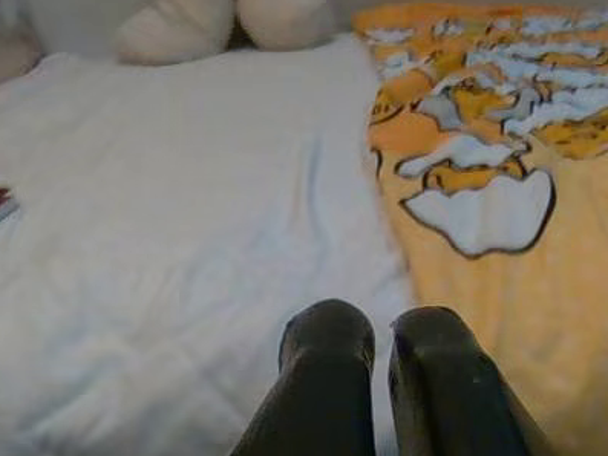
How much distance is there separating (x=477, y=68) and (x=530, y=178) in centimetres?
46.4

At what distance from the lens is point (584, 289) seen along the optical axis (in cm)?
40.9

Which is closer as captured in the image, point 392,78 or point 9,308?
point 9,308

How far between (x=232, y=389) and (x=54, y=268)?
0.707 feet

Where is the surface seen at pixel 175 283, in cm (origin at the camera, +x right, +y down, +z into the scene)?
(-10.0, 4.4, 49.0)

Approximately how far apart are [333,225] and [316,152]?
194 mm

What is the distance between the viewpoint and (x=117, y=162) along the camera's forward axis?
771 mm

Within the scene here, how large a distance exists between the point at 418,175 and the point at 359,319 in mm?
502

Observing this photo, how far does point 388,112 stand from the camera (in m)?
0.777

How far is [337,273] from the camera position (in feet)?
1.578

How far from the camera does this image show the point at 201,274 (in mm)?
496

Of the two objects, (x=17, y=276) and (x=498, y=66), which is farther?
(x=498, y=66)

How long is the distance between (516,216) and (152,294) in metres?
0.288

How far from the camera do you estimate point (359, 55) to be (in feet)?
3.942

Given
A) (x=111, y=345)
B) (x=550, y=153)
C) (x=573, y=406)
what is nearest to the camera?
(x=573, y=406)

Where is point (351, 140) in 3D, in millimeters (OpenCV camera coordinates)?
(56, -104, 749)

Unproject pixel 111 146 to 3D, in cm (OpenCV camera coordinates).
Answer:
(-25.2, -10.6, 83.5)

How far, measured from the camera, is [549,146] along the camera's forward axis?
60.7cm

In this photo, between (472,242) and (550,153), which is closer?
(472,242)

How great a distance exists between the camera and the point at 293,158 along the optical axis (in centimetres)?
71.7

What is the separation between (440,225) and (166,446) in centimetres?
25.9

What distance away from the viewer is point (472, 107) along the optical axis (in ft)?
2.500

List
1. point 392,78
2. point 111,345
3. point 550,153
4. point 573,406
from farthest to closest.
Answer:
point 392,78, point 550,153, point 111,345, point 573,406
